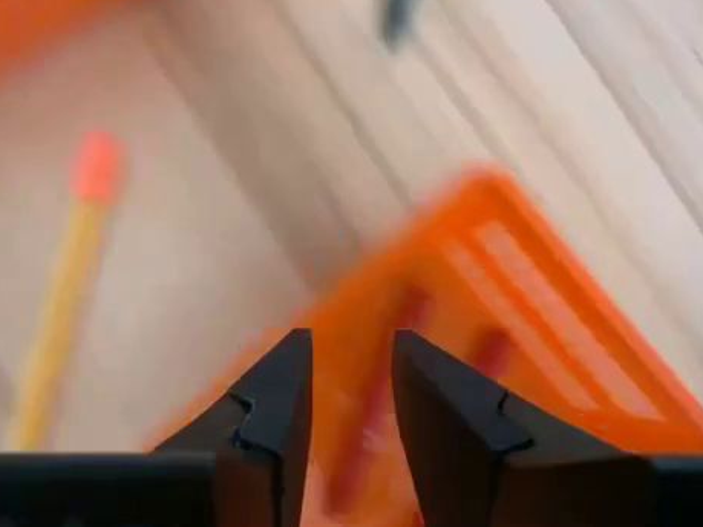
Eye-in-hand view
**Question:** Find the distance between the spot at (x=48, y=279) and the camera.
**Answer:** Roughly 17.5 cm from the viewpoint.

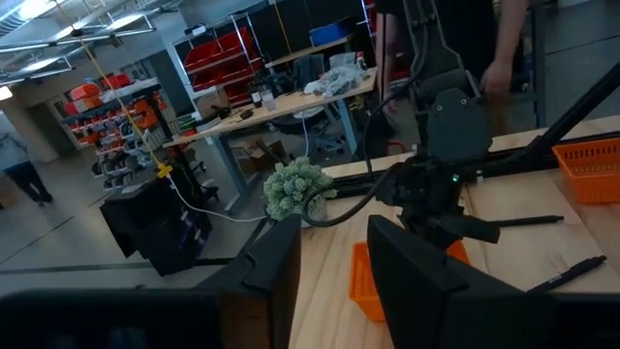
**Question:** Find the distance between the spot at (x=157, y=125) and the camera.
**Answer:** Roughly 264.3 cm from the viewpoint.

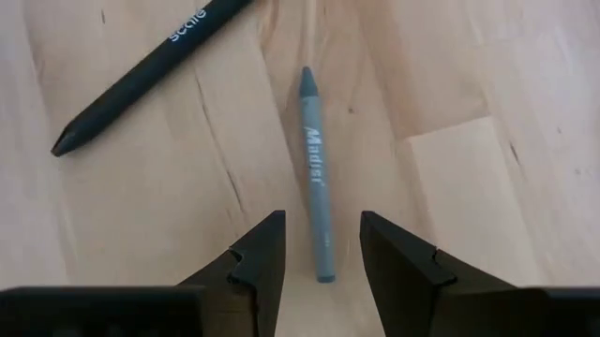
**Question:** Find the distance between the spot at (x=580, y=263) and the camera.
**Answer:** Roughly 13.3 cm from the viewpoint.

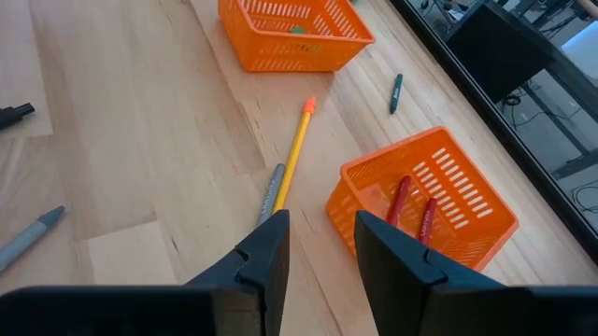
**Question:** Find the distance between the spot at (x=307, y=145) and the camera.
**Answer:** Roughly 29.1 cm from the viewpoint.

